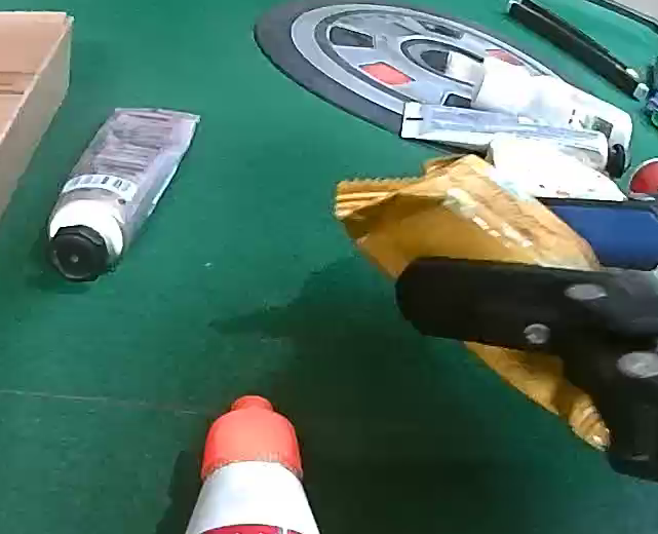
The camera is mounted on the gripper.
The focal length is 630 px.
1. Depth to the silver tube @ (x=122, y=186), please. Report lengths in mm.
The camera is separated from the silver tube @ (x=122, y=186) by 182 millimetres.
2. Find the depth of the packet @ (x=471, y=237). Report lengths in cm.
The z-distance from the camera to the packet @ (x=471, y=237) is 14.3 centimetres.
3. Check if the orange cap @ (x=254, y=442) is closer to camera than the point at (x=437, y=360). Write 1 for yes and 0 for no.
1
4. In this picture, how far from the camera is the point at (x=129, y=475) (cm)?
The range from the camera to the point at (x=129, y=475) is 13.2 centimetres.
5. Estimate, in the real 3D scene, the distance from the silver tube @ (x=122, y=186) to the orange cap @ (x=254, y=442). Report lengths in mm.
The real-world distance between the silver tube @ (x=122, y=186) and the orange cap @ (x=254, y=442) is approximately 95 millimetres.
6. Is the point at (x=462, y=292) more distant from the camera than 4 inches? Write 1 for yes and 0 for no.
1
